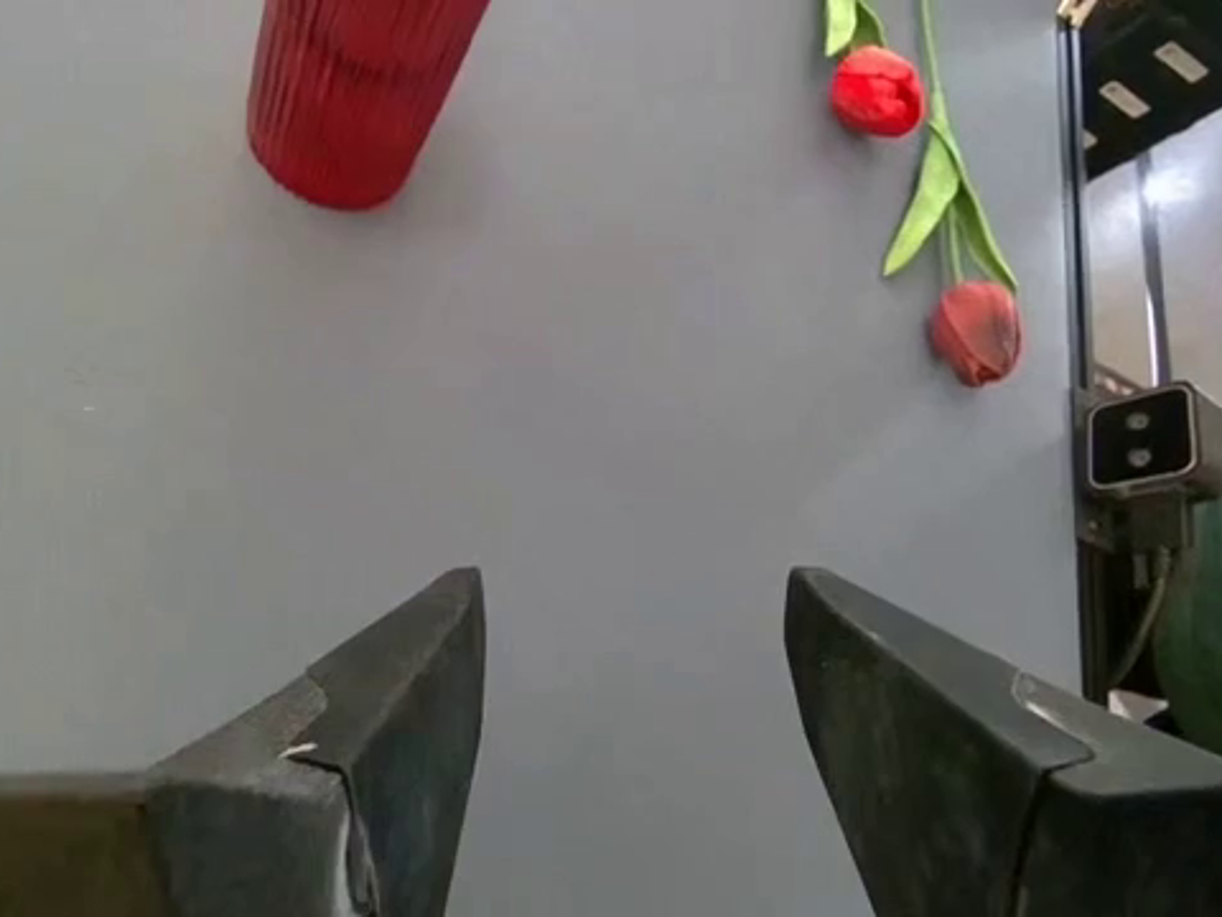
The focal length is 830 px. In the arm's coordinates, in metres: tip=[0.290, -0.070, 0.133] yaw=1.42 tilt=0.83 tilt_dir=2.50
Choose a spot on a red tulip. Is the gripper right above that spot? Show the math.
Red tulip: pixel (877, 98)
Where the gripper would land: (370, 697)
Error right in the picture ≈ 0.189 m
Error up in the picture ≈ 0.253 m
Picture right, in the arm's axes = (cos(yaw), sin(yaw)) = (cos(1.42), sin(1.42)) = (0.150, 0.989)
Picture up, in the arm's axes = (-sin(yaw), cos(yaw)) = (-0.989, 0.150)
Move = error right × picture right + error up × picture up = 0.189 × (0.150, 0.989) + 0.253 × (-0.989, 0.150) = (-0.222, 0.225) m
New position = tip + move = (0.290, -0.070) + (-0.222, 0.225) = (0.068, 0.155) m
Length of the move = √((-0.222)² + 0.225²) = 0.316 m
Lined up (within 0.02 m)? 0.316 ≥ 0.02, so no
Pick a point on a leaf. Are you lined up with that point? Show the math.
Leaf: pixel (940, 169)
Where the gripper would land: (370, 697)
Error right in the picture ≈ 0.242 m
Error up in the picture ≈ 0.245 m
Picture right, in the arm's axes = (cos(yaw), sin(yaw)) = (cos(1.42), sin(1.42)) = (0.150, 0.989)
Picture up, in the arm's axes = (-sin(yaw), cos(yaw)) = (-0.989, 0.150)
Move = error right × picture right + error up × picture up = 0.242 × (0.150, 0.989) + 0.245 × (-0.989, 0.150) = (-0.206, 0.276) m
New position = tip + move = (0.290, -0.070) + (-0.206, 0.276) = (0.084, 0.206) m
Length of the move = √((-0.206)² + 0.276²) = 0.344 m
Lined up (within 0.02 m)? 0.344 ≥ 0.02, so no
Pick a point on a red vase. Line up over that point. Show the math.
Red vase: pixel (357, 62)
Where the gripper would land: (370, 697)
Error right in the picture ≈ -0.033 m
Error up in the picture ≈ 0.143 m
Picture right, in the arm's axes = (cos(yaw), sin(yaw)) = (cos(1.42), sin(1.42)) = (0.150, 0.989)
Picture up, in the arm's axes = (-sin(yaw), cos(yaw)) = (-0.989, 0.150)
Move = error right × picture right + error up × picture up = -0.033 × (0.150, 0.989) + 0.143 × (-0.989, 0.150) = (-0.146, -0.011) m
New position = tip + move = (0.290, -0.070) + (-0.146, -0.011) = (0.144, -0.081) m
Length of the move = √((-0.146)² + (-0.011)²) = 0.146 m
Already lined up (within 0.02 m)? 0.146 ≥ 0.02, so no
